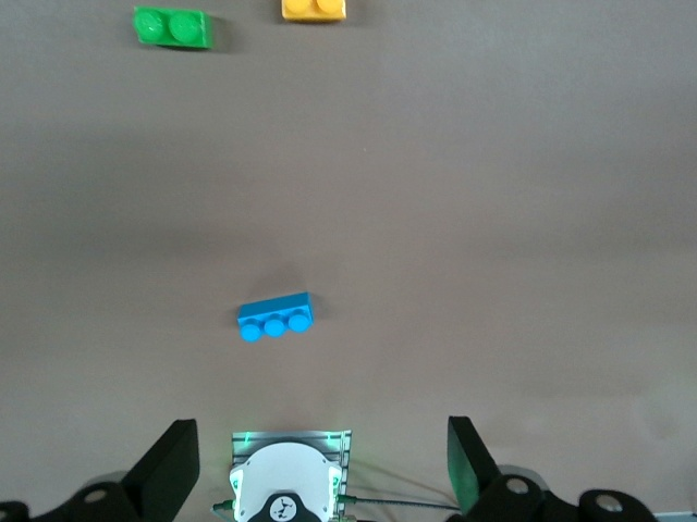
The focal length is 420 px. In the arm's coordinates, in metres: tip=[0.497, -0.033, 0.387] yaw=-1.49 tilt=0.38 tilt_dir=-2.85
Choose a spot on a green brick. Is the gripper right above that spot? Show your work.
Green brick: at (172, 27)
Going straight down, the gripper lands at: (314, 176)
Error right in the picture ≈ -0.125 m
Error up in the picture ≈ 0.161 m
Picture right, in the arm's axes = (cos(yaw), sin(yaw)) = (cos(-1.49), sin(-1.49)) = (0.081, -0.997)
Picture up, in the arm's axes = (-sin(yaw), cos(yaw)) = (0.997, 0.081)
Move = error right × picture right + error up × picture up = -0.125 × (0.081, -0.997) + 0.161 × (0.997, 0.081) = (0.150, 0.138) m
New position = tip + move = (0.497, -0.033) + (0.150, 0.138) = (0.647, 0.105) m
Distance to move = √(0.150² + 0.138²) = 0.204 m
Lined up (within 0.02 m)? 0.204 ≥ 0.02, so no
